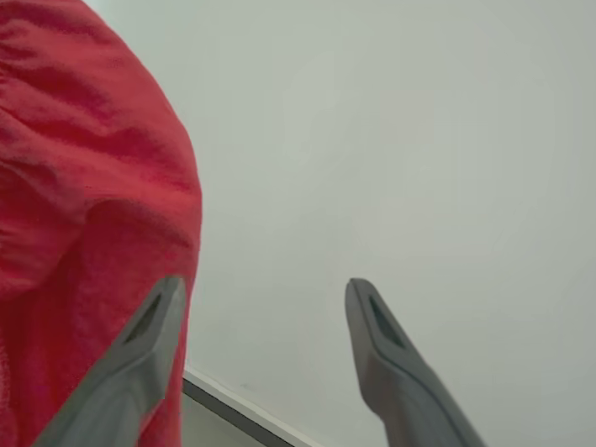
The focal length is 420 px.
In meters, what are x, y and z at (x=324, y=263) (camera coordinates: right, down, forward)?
(0.040, 0.063, 0.650)

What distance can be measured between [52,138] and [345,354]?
593 mm

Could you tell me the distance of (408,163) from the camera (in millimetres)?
563

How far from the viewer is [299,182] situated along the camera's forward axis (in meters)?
0.655

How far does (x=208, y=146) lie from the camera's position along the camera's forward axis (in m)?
0.745

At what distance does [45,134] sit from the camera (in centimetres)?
13.3

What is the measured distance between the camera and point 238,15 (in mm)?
672

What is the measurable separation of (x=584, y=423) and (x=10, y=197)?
2.042 feet

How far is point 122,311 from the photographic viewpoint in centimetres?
15.1

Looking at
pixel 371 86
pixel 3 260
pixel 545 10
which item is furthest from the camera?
pixel 371 86

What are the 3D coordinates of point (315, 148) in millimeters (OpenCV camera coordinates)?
(24, -113, 633)

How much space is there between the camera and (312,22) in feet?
1.998

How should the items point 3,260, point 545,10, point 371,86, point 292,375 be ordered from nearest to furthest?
point 3,260, point 545,10, point 371,86, point 292,375

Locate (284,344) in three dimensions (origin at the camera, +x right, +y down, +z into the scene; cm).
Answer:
(-2.6, 21.7, 71.5)

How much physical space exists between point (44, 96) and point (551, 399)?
1.979ft

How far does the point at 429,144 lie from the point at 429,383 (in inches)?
20.15

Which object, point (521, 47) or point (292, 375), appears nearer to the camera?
point (521, 47)

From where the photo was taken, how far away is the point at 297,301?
2.259 ft

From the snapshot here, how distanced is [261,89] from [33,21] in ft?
1.831

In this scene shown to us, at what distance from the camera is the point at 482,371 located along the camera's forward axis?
544mm

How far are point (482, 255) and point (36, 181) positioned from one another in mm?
512

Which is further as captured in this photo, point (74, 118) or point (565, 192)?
point (565, 192)

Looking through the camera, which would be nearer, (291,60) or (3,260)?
(3,260)
